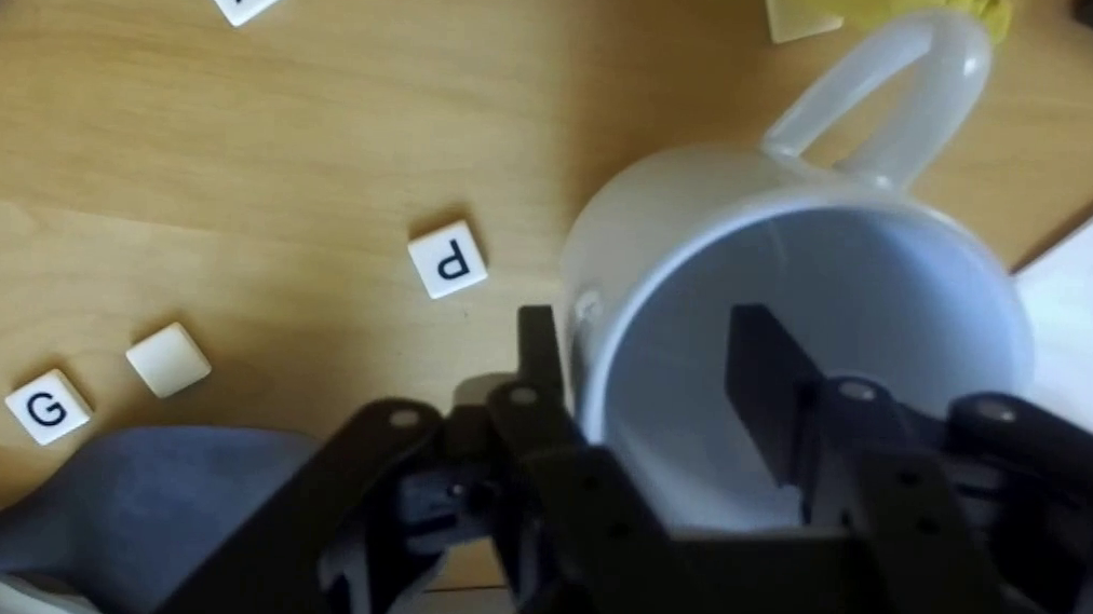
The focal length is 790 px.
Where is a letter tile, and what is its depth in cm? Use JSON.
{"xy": [448, 259], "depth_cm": 23.2}
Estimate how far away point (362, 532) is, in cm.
9.7
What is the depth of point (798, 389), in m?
0.132
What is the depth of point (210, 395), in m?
0.247
